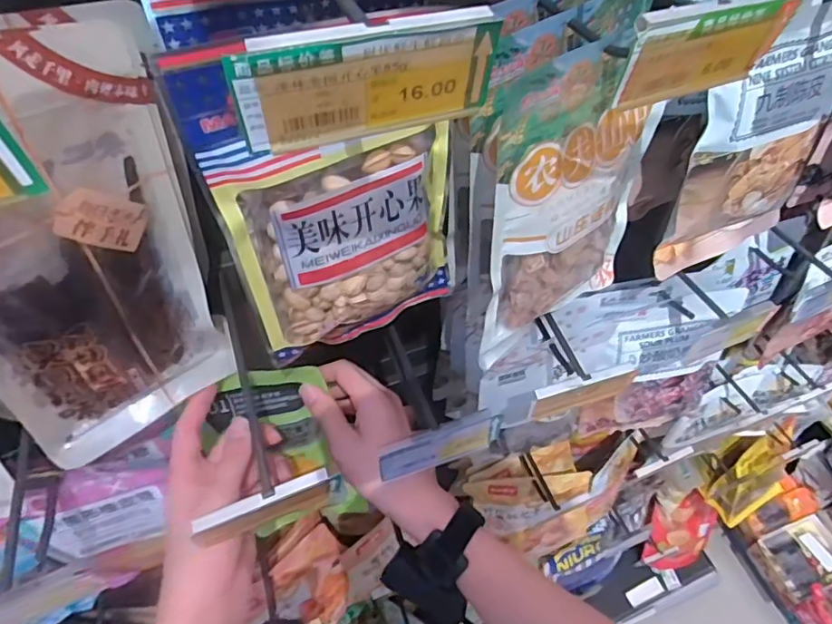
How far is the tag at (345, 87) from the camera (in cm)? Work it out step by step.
Edge pixels: (224, 74), (500, 33)
Physical size: about 9.5 cm
Apparent size = sqrt((500 - 224)^2 + (74 - 33)^2) = 279 px
Focal length: about 560 px
Depth = focal length * physical size / apparent size = 560 * 9.5 / 279 = 19.1 cm
